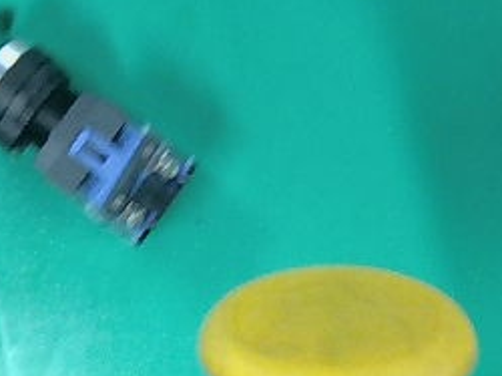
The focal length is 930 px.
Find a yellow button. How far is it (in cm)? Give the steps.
Location: (320, 344)
Opposite edges: (201, 346), (476, 346)
Apparent size = 476 - 201 = 275 px
Actual size ~ 4.2 cm
Distance from the camera = focal length * actual size / apparent size = 930 * 4.2 / 275 = 14.2 cm
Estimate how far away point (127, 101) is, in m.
0.304
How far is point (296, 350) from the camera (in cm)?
13.8
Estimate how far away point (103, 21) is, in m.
0.304
